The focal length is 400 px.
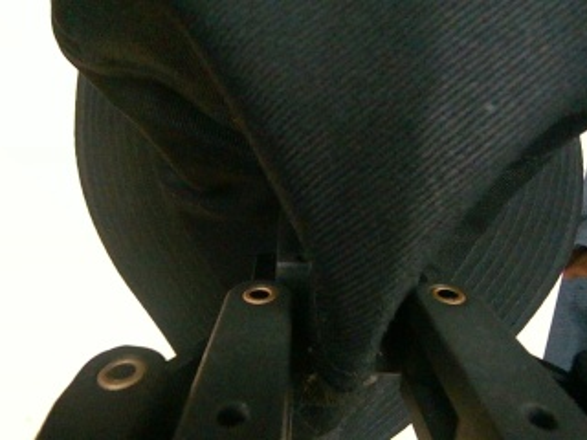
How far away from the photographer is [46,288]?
353mm

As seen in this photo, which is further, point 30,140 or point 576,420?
point 30,140

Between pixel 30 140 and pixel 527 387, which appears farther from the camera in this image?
pixel 30 140

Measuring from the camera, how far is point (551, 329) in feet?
1.208

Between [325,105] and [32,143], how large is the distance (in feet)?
1.322

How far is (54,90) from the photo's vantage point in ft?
1.246

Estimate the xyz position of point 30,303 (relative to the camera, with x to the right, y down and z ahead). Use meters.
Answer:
(-0.235, 0.074, 0.352)

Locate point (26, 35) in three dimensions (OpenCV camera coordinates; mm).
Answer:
(-263, -181, 389)

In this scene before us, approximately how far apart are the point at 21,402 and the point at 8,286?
101mm

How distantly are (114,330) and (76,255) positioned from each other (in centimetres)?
7.6

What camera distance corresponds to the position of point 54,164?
36.9 centimetres

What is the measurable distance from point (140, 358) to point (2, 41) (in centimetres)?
46.3

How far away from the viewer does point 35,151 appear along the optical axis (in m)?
0.371

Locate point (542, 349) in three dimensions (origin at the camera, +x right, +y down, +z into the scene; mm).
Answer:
(214, 111, 340)

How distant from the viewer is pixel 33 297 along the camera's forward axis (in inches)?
13.90

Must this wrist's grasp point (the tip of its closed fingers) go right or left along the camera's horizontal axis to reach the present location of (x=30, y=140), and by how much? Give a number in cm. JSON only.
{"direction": "left", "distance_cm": 25.8}

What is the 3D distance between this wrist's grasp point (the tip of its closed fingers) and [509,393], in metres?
0.065

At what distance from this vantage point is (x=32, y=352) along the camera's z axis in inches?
13.66

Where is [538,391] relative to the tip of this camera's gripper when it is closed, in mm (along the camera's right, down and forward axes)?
(23, 16, -60)

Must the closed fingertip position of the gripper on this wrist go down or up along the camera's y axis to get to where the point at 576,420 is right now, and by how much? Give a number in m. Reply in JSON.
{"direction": "down", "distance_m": 0.017}

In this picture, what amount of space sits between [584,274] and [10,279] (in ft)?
1.729

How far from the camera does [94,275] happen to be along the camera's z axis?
0.353m

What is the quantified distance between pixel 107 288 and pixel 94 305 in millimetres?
18

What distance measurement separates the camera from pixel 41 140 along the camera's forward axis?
37.2 centimetres
